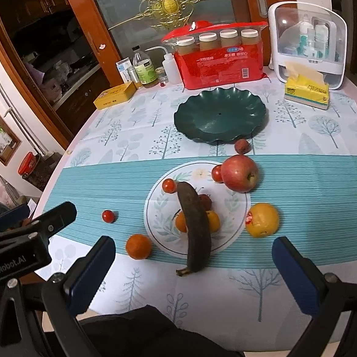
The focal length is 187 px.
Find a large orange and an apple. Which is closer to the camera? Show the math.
Large orange: at (262, 219), depth ≈ 25.1 cm
Apple: at (239, 173), depth ≈ 29.0 cm
Compare the depths: 25.1 < 29.0
Closer to the camera: large orange
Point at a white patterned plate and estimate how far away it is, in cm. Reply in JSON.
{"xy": [159, 217], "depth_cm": 34.5}
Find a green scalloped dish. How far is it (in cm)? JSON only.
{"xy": [220, 118], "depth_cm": 45.7}
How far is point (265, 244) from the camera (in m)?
0.270
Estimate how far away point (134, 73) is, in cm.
67.0
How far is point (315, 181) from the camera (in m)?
0.304
